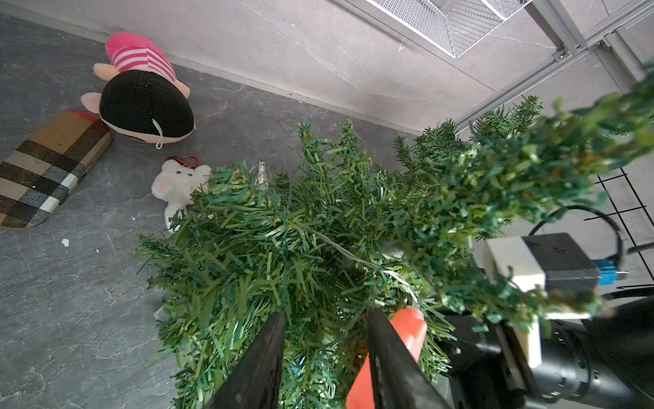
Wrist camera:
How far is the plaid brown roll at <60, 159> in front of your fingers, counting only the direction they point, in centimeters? I'd say 21.9 centimeters.
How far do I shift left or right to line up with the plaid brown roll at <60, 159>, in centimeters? Should be 34.2 centimeters to the left.
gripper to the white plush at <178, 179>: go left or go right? left
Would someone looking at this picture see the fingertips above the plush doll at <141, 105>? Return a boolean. False.
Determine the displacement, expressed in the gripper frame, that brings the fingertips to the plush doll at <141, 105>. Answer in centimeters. In the end effector's own frame, reaching the plush doll at <141, 105> takes a move of 25.8 centimeters to the left, 4.9 centimeters up and 27.6 centimeters forward.
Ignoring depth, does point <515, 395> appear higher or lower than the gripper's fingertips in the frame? In the frame, point <515, 395> appears lower than the gripper's fingertips.
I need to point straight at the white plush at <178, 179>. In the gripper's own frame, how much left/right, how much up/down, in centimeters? Shift 22.6 centimeters to the left and 5.0 centimeters down.
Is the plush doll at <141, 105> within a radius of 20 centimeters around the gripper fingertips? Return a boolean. False
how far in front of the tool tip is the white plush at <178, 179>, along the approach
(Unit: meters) 0.260 meters from the fingertips.
